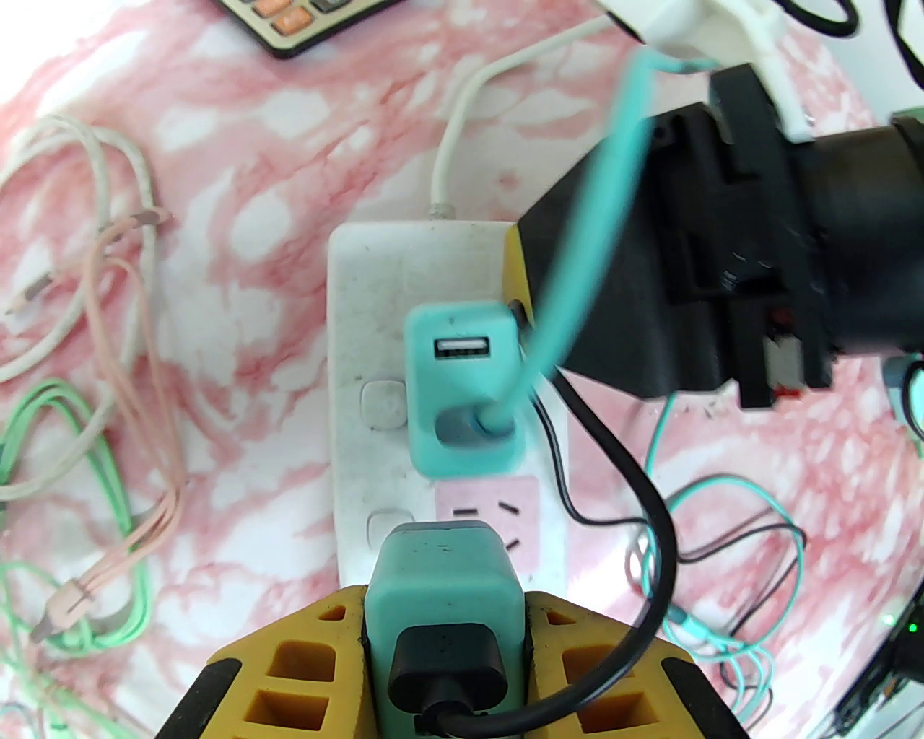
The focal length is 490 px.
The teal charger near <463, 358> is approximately 0.023 m in width.
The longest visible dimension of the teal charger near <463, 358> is 0.041 m.
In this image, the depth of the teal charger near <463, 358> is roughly 0.112 m.
